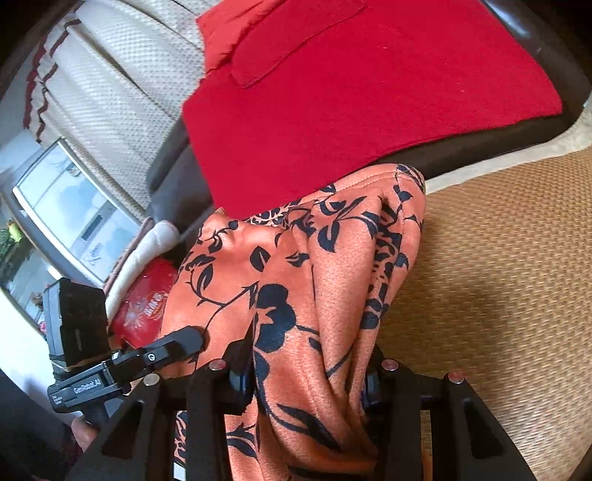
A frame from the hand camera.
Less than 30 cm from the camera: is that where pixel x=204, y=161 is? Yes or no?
No.

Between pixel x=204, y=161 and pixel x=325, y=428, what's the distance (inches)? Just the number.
27

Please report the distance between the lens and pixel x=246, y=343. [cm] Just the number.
9

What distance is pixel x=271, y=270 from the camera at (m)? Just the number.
0.10

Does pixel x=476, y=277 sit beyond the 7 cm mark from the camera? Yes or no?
Yes.

